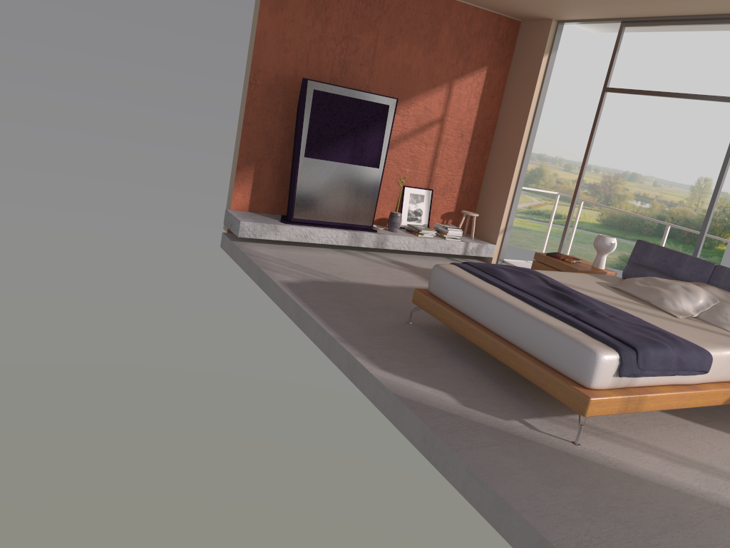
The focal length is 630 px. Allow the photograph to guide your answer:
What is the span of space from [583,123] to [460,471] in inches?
895

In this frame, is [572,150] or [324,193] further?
[572,150]

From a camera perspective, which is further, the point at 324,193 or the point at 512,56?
the point at 512,56

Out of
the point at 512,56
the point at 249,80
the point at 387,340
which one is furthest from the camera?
the point at 512,56

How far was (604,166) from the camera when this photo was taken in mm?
23844

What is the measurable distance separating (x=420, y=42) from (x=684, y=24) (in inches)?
113

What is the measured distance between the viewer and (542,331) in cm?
408

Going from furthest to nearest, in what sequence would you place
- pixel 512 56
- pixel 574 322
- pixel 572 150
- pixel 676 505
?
pixel 572 150 → pixel 512 56 → pixel 574 322 → pixel 676 505

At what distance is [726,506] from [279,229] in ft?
16.1

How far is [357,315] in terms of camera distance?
5316mm

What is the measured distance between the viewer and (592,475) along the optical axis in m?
3.43

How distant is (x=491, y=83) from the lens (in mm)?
8337

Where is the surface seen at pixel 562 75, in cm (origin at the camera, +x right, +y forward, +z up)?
(733, 2350, 735)

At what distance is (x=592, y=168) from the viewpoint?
23.9 metres

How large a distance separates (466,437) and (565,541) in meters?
0.88

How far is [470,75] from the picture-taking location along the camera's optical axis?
816 centimetres

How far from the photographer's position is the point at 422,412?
3764 millimetres

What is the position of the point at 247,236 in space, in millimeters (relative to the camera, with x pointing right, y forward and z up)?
(-1266, 6825, 404)

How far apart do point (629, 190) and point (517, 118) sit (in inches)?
692

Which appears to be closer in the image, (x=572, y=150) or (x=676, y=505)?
(x=676, y=505)

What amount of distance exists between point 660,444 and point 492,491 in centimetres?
151

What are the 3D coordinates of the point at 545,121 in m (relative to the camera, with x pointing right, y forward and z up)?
(6.82, 23.94, 5.76)

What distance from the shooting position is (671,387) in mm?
4143
